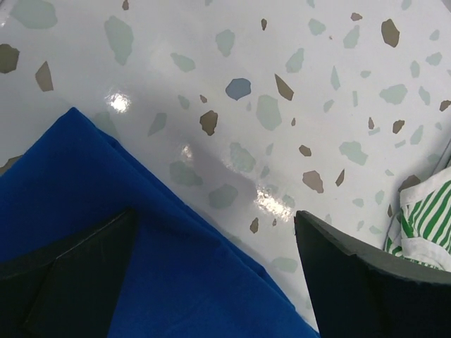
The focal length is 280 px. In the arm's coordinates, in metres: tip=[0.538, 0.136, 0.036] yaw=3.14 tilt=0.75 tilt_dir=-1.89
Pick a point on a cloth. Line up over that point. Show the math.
Cloth: at (192, 285)
Going straight down, the gripper lands at: (207, 207)
Gap right in the image ≈ -0.011 m
Gap up in the image ≈ -0.045 m
Image right, in the arm's axes = (cos(yaw), sin(yaw)) = (cos(3.14), sin(3.14)) = (-1.000, 0.002)
Image up, in the arm's axes = (-sin(yaw), cos(yaw)) = (-0.002, -1.000)
Move = gap right · image right + gap up · image up = -0.011 · (-1.000, 0.002) + (-0.045) · (-0.002, -1.000) = (0.011, 0.045) m
Target = tip + move = (0.538, 0.136) + (0.011, 0.045) = (0.549, 0.181) m
Distance to move = √(0.011² + 0.045²) = 0.046 m
Lined up before moving (within 0.02 m)? 0.046 ≥ 0.02, so no
